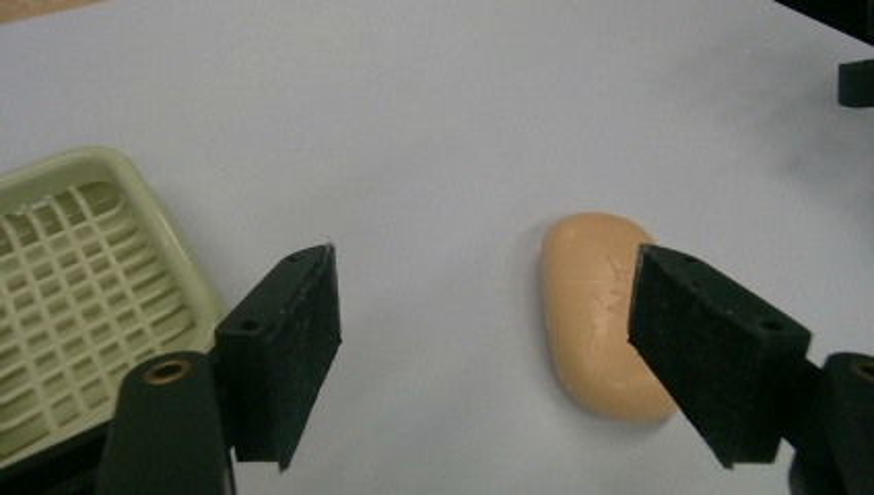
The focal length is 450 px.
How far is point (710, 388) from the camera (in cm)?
7.6
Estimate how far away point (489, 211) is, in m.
0.228
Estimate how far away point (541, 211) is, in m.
0.231
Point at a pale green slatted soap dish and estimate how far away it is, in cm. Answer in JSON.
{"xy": [110, 302], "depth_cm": 17.0}
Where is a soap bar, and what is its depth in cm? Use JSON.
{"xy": [609, 380], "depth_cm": 16.2}
